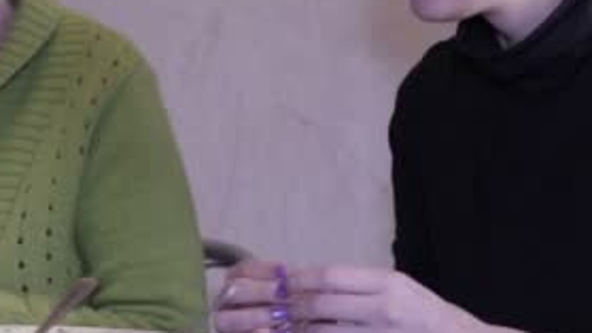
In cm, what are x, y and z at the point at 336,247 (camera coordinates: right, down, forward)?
(5, 11, 236)

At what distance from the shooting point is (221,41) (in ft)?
7.93

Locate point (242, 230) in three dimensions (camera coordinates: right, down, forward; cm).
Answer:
(-7, 9, 243)

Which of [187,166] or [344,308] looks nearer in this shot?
[344,308]

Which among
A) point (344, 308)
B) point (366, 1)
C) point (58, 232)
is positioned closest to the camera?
point (344, 308)

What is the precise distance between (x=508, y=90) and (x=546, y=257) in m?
0.16

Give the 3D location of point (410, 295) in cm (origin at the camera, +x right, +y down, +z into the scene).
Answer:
(8, 9, 120)

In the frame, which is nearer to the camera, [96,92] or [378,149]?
[96,92]

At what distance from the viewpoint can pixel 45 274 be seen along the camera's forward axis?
178 cm

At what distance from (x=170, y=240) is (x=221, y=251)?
29 centimetres

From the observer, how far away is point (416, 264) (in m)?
1.65

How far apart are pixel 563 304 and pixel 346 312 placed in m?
0.35

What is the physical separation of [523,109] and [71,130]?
51 cm

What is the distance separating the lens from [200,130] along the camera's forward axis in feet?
8.03

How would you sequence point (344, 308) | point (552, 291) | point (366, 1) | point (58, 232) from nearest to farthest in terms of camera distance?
1. point (344, 308)
2. point (552, 291)
3. point (58, 232)
4. point (366, 1)

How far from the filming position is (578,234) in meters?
1.47

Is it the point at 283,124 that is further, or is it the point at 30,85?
the point at 283,124

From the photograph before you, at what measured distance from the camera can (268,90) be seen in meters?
2.39

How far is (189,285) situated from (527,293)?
385mm

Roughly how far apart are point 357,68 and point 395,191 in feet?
2.18

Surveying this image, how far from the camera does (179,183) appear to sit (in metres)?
1.79

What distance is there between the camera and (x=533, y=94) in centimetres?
153

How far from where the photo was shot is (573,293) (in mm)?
1474
